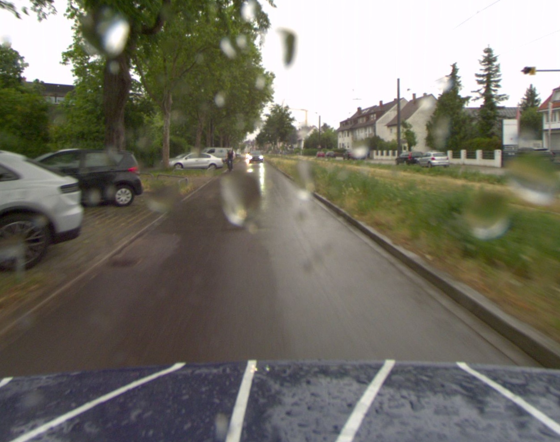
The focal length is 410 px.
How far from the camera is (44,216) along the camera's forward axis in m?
5.30

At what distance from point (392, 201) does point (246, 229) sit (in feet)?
12.9

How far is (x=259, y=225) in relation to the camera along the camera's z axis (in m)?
9.38

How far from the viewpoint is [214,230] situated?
348 inches

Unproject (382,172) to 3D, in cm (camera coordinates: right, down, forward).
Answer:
(695, -344, 2858)

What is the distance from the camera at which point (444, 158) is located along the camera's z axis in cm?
3644

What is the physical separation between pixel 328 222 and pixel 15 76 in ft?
118

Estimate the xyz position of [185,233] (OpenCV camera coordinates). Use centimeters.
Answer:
(-200, 25, 857)

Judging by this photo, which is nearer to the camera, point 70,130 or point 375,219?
point 375,219

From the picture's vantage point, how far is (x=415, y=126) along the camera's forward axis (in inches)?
2660

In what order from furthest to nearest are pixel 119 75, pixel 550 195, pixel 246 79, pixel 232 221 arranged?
pixel 246 79 → pixel 550 195 → pixel 119 75 → pixel 232 221

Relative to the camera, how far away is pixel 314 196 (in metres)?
13.9

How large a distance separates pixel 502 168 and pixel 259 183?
24.4 metres

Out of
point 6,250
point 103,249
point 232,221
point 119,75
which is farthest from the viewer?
point 119,75

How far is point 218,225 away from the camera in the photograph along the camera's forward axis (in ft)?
31.0

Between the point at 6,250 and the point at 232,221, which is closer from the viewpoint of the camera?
the point at 6,250

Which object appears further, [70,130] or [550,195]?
[70,130]

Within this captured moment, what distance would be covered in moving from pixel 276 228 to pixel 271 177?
15828 mm

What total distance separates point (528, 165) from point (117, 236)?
107 ft

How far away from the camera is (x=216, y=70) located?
24.5m

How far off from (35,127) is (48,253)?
13311 mm

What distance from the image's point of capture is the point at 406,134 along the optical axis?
5720 centimetres

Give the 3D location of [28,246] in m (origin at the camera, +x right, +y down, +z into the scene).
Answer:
(-3.30, 0.33, 5.22)
